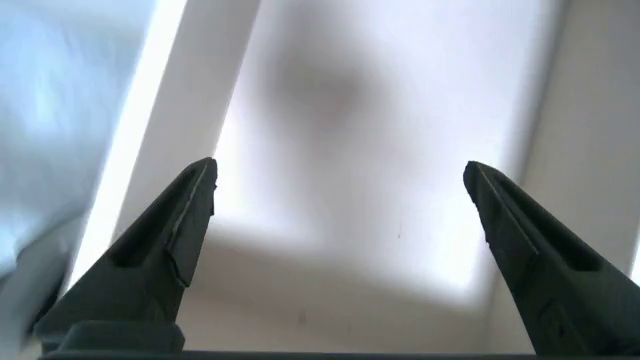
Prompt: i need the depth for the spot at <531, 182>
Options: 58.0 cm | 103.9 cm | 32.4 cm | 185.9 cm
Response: 32.4 cm

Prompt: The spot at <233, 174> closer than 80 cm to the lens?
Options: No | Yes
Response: Yes

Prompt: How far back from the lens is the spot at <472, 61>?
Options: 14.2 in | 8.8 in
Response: 14.2 in

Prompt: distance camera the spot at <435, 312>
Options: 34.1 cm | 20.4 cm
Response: 34.1 cm

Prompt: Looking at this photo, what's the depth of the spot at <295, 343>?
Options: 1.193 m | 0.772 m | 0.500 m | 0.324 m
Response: 0.324 m

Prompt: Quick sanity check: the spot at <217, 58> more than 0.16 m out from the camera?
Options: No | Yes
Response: Yes

